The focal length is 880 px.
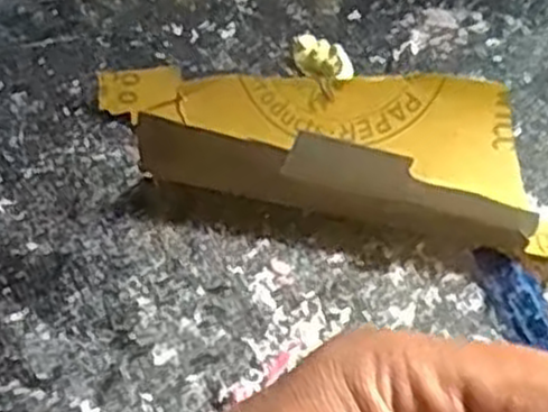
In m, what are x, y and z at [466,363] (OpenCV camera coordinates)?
(0.036, 0.030, 0.170)

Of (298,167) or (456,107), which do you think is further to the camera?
(456,107)

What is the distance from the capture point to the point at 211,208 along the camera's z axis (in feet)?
1.09

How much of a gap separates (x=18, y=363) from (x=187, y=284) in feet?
0.20

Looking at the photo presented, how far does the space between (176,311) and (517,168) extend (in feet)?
0.48

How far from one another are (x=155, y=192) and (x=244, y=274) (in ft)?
0.16

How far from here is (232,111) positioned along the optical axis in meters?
0.36

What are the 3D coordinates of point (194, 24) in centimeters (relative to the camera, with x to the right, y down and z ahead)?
(-3.9, -8.8, 41.8)

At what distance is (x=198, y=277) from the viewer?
1.025 ft

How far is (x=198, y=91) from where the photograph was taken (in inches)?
14.08

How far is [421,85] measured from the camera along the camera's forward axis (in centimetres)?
34.4

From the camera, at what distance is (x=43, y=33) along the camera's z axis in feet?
1.35

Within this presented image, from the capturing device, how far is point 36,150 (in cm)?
35.5

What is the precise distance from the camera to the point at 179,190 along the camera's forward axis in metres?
0.33

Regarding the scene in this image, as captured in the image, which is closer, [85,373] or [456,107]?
[85,373]

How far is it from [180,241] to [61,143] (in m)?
0.07

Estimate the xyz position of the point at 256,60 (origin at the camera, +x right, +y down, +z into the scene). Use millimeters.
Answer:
(-8, -68, 404)

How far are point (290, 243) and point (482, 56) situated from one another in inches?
5.74

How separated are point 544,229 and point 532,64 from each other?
10.7 cm

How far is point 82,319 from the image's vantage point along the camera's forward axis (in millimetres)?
298
